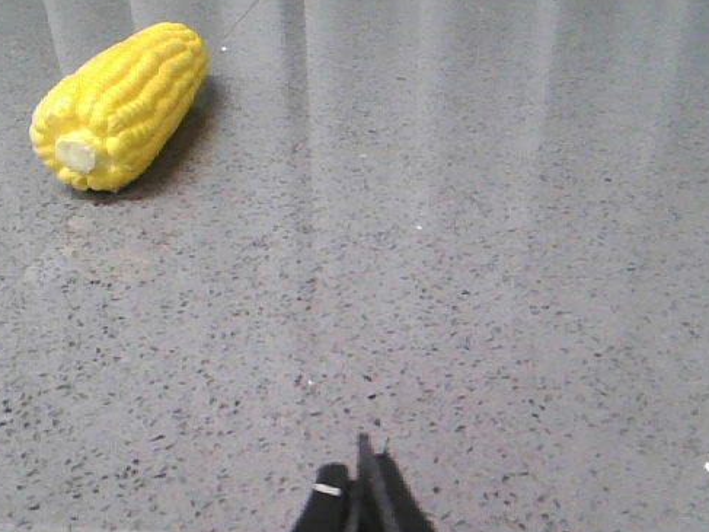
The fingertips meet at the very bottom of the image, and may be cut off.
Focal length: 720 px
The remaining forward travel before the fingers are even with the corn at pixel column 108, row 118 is 21.2 centimetres.
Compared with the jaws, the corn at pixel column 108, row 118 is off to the left.
